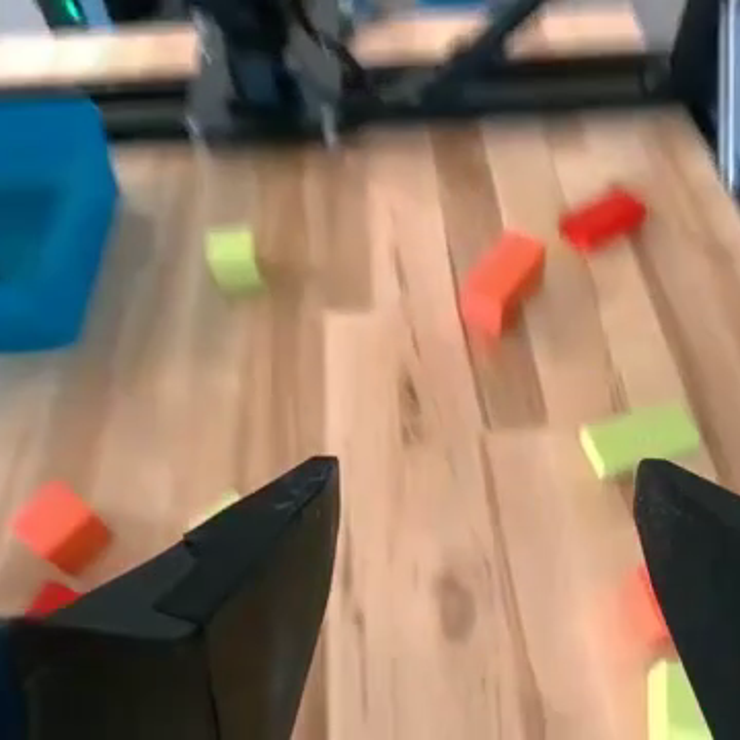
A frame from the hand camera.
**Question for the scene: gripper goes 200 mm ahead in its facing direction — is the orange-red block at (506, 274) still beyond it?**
yes

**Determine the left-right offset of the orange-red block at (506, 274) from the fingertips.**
right: 31 mm

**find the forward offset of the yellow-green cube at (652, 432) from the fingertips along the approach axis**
roughly 245 mm

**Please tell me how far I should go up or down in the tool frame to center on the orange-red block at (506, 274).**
down: 29 mm

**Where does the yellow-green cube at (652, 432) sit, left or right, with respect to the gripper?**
right

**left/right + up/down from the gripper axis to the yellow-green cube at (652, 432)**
right: 108 mm / down: 102 mm

